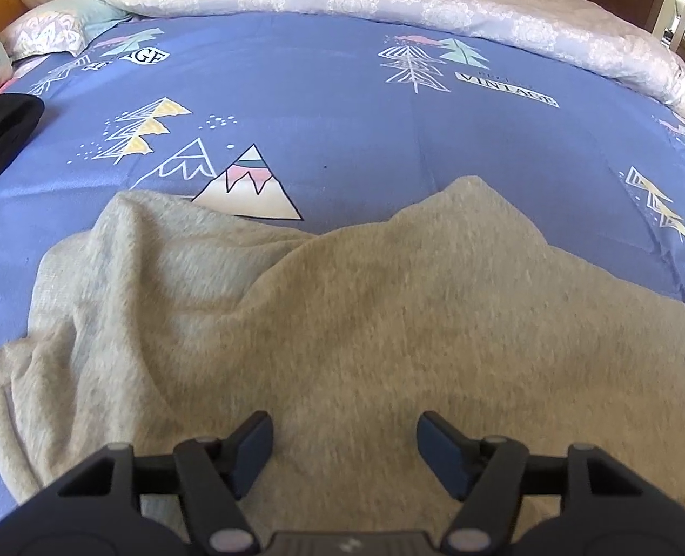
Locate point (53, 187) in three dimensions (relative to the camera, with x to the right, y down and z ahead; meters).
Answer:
(-0.246, -0.086, 0.275)

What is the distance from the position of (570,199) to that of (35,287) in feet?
1.37

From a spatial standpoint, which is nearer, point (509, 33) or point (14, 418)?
point (14, 418)

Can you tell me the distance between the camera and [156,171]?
0.29 meters

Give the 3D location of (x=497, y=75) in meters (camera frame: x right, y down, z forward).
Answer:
(0.228, -0.313, 0.524)

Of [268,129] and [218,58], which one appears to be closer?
[268,129]

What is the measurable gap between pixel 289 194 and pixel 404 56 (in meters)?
0.38

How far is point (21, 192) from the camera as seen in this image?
10.66 inches

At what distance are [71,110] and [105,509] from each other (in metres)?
0.49

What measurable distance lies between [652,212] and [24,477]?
548 mm

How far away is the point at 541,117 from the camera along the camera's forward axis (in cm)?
44.0

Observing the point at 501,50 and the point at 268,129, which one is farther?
the point at 501,50

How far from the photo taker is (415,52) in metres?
0.54

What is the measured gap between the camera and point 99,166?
0.965 ft

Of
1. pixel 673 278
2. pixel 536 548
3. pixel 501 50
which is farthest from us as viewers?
pixel 501 50

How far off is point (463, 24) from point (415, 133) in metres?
0.49

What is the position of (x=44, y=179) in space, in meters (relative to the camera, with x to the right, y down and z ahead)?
(-0.267, -0.098, 0.283)

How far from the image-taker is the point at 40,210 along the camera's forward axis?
10.06 inches

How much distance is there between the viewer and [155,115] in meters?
0.36

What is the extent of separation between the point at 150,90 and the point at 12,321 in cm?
32.3

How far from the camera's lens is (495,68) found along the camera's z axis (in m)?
0.55

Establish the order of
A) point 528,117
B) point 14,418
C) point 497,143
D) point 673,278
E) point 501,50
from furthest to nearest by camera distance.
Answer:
point 501,50
point 528,117
point 497,143
point 673,278
point 14,418

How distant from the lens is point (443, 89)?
44.5cm
